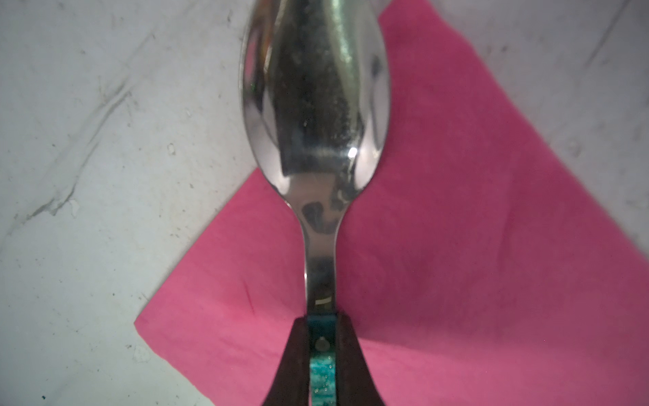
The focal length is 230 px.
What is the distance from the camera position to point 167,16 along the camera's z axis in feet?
0.259

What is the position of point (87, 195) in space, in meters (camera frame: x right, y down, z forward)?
(-0.121, -0.004, 0.115)

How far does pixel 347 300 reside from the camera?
0.309 ft

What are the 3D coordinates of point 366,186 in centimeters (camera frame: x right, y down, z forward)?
(1.4, -0.5, 7.6)

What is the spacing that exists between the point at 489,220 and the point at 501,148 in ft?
0.070

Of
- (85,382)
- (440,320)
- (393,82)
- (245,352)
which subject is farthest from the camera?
(85,382)

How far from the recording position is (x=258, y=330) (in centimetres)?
11.2

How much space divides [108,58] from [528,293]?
176 millimetres

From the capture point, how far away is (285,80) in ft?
0.218

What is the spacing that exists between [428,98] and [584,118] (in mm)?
42

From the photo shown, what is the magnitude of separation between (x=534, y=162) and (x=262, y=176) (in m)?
0.086

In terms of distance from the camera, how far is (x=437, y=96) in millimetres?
67

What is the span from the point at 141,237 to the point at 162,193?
0.099 ft

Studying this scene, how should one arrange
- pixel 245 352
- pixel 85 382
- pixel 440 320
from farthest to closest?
1. pixel 85 382
2. pixel 245 352
3. pixel 440 320

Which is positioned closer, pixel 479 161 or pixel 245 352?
pixel 479 161

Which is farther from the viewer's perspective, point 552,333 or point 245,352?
point 245,352

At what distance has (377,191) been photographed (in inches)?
3.12

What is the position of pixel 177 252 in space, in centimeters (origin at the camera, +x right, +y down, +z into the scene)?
(-7.3, 2.3, 11.3)

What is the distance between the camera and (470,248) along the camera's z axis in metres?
0.079

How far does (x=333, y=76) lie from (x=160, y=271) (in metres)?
0.124

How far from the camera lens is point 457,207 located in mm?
76

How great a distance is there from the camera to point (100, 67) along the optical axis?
91 mm
